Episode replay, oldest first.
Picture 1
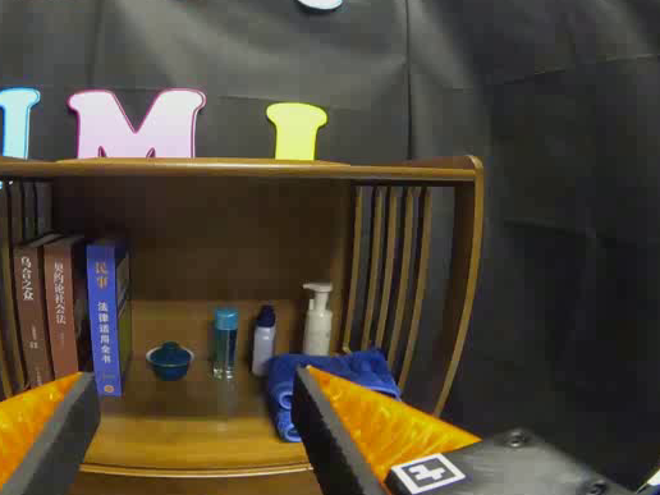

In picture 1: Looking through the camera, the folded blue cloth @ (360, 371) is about 22.4 inches away.
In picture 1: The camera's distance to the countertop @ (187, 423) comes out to 19.4 inches.
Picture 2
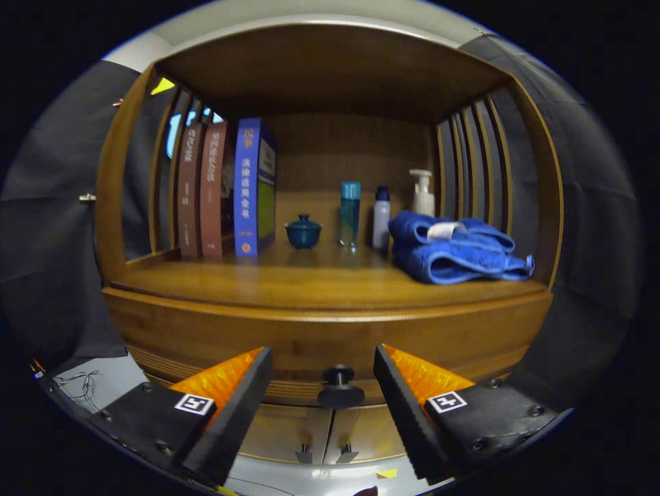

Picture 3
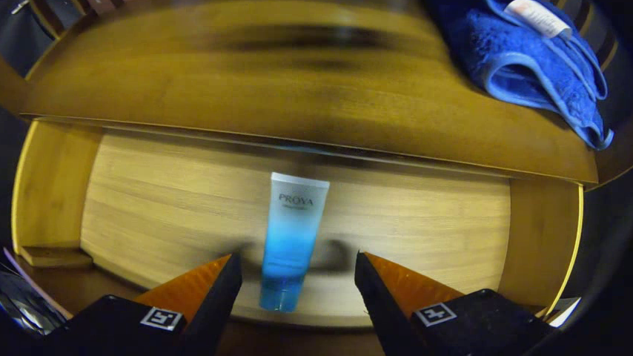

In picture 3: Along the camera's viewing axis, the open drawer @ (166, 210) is 7.5 inches out.
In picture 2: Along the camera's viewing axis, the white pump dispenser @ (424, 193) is 16.1 inches out.
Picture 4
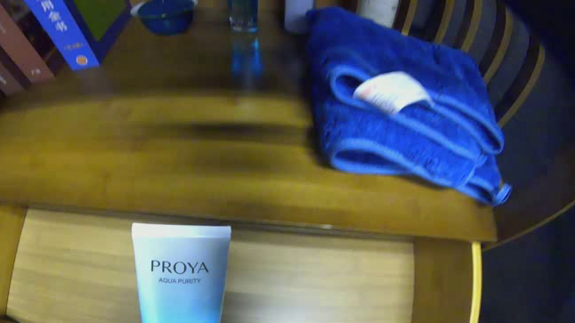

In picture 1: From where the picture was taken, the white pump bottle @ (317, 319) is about 26.4 inches away.
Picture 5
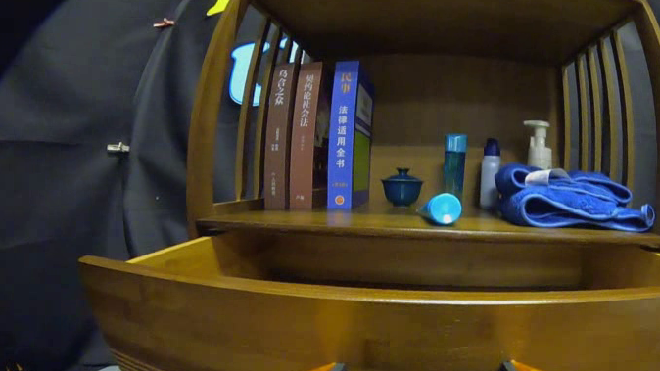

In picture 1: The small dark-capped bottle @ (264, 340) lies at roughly 25.7 inches from the camera.
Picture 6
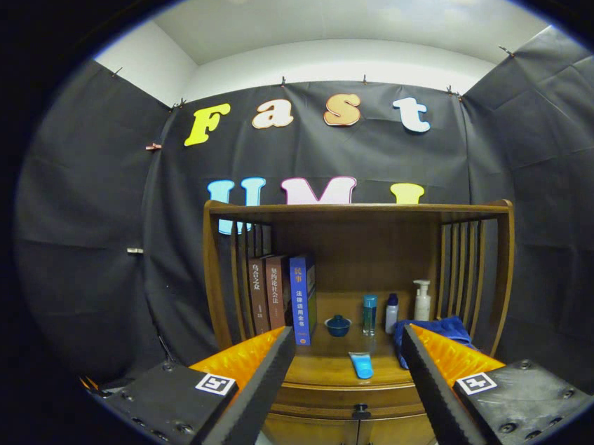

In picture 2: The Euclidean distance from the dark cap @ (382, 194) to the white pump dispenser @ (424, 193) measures 3.4 inches.
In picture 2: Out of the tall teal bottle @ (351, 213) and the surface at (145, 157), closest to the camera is the tall teal bottle @ (351, 213).
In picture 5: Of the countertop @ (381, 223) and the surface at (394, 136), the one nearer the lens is the countertop @ (381, 223).
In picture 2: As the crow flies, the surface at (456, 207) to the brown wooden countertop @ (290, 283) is 15.1 inches.
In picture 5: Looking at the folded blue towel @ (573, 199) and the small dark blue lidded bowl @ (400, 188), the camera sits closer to the folded blue towel.
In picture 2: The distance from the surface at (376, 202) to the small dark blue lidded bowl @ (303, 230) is 6.1 inches.
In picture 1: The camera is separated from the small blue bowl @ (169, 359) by 23.3 inches.
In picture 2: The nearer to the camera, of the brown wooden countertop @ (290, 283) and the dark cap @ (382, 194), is the brown wooden countertop.
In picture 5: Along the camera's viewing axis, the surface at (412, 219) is 13.4 inches out.
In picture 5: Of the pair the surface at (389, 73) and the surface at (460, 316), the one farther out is the surface at (389, 73).
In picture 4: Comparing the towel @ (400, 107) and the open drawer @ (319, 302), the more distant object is the open drawer.
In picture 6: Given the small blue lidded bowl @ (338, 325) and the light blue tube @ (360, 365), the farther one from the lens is the small blue lidded bowl.
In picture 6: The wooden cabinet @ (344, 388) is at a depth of 12.3 inches.
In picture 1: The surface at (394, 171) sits 15.7 inches from the camera.
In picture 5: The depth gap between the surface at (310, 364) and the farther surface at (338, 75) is 13.7 inches.
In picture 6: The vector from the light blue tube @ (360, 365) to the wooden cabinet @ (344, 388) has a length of 2.9 inches.
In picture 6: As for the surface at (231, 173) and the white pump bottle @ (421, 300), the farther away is the surface at (231, 173).
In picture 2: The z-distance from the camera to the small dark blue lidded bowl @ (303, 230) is 15.4 inches.
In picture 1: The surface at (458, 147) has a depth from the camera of 43.8 inches.
